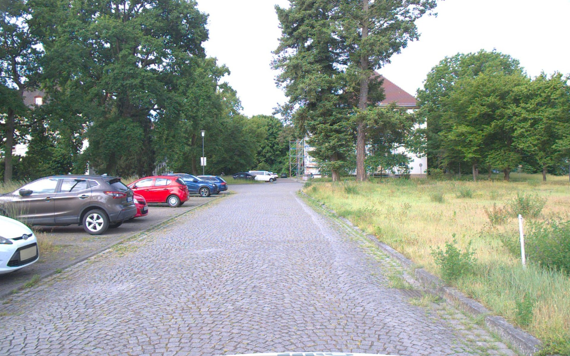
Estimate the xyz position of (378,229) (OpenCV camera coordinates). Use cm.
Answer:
(217, 113, 1110)

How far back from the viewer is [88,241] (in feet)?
40.9

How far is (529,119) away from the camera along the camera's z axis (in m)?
44.3

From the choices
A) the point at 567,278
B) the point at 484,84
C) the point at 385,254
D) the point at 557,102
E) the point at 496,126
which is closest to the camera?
the point at 567,278

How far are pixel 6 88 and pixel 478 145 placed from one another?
144ft

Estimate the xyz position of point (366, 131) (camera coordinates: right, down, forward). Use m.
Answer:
(7.33, -3.99, 43.25)

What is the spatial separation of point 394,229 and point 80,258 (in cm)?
705

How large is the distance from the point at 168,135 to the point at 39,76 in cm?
1424

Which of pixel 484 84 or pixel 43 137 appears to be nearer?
pixel 43 137

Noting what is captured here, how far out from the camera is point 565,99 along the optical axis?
3947cm

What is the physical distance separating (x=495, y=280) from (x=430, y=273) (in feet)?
3.91

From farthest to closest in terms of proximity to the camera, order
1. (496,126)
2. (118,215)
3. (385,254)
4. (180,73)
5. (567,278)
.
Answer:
(180,73)
(496,126)
(118,215)
(385,254)
(567,278)

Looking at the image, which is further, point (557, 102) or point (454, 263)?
point (557, 102)

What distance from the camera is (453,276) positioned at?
646cm

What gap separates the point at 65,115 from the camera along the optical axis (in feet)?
148

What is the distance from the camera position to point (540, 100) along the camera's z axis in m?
44.4

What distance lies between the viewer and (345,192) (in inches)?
1159

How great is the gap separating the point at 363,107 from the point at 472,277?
131 feet

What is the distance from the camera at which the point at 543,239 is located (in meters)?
6.50

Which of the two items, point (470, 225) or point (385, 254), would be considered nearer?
point (385, 254)

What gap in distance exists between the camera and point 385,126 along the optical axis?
1661 inches

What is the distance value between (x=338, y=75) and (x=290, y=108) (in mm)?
6337

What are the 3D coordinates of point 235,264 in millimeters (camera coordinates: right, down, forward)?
(-860, 1430, 8348)
